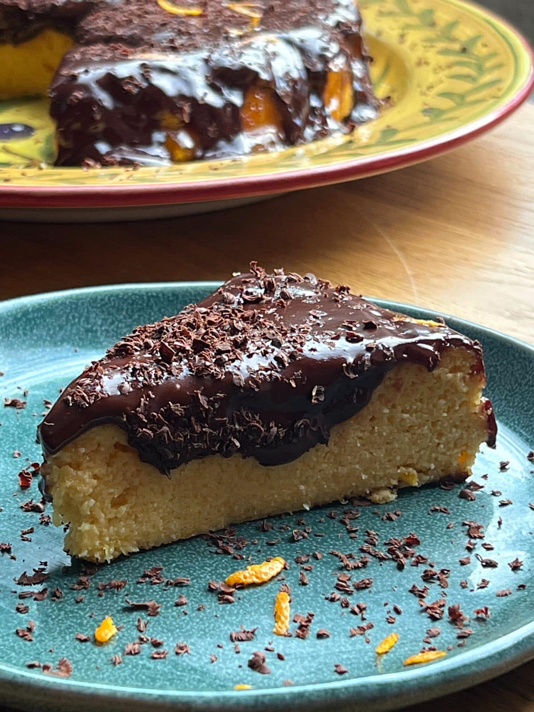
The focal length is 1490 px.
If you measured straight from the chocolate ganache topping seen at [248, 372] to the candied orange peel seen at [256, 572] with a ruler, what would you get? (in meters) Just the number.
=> 0.045
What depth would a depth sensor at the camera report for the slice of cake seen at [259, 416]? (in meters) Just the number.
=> 0.330
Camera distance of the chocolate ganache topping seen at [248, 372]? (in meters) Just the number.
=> 0.327
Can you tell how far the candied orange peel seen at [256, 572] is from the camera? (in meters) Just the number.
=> 0.311
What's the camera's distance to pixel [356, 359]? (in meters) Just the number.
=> 0.334
